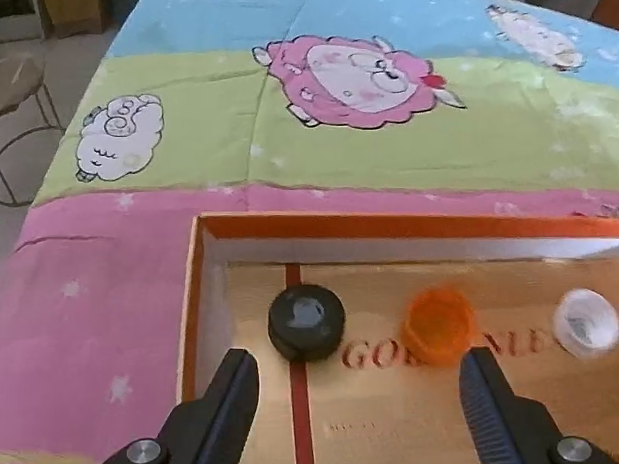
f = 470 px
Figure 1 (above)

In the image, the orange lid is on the right.
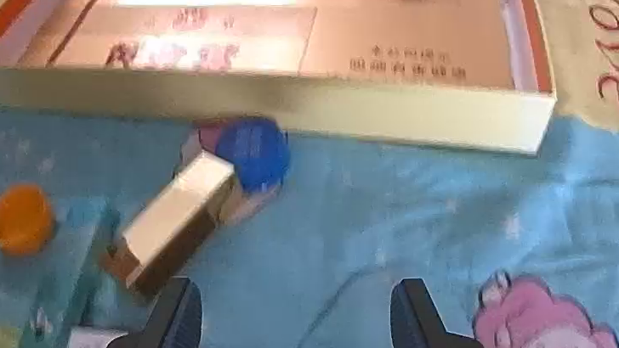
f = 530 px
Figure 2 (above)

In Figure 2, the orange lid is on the left.
